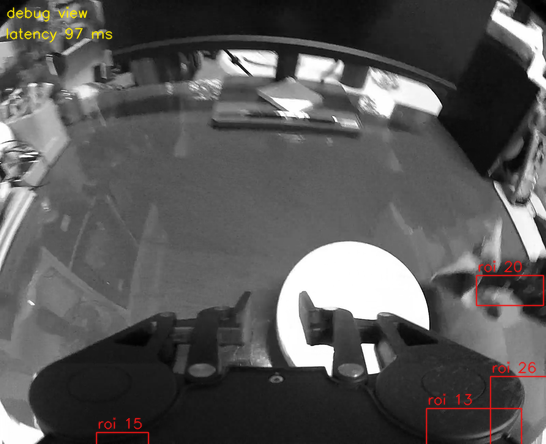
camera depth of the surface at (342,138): 34.0 centimeters.
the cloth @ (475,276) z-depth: 16.6 centimeters.
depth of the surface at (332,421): 4.1 centimeters.
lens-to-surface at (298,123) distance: 32.5 centimeters.
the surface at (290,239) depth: 24.1 centimeters.
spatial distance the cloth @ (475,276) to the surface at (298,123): 28.5 centimeters.
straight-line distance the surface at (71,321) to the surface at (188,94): 38.9 centimeters.
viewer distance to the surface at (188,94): 37.4 centimeters.
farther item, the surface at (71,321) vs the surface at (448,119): The surface at (448,119).
